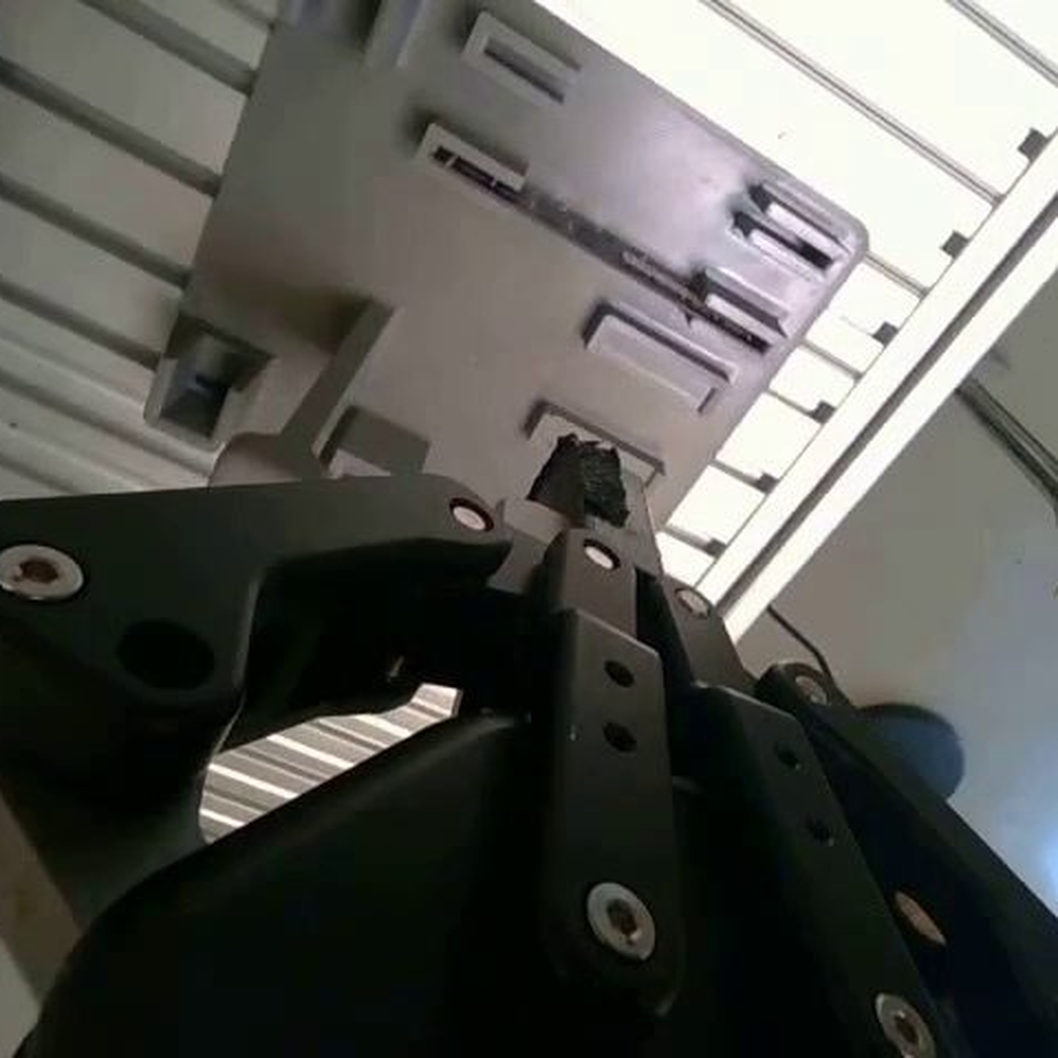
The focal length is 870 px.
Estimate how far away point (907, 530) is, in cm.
133.8
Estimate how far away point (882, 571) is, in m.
1.379
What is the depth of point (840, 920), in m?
0.071
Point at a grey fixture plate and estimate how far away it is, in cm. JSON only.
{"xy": [578, 254], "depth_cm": 32.3}
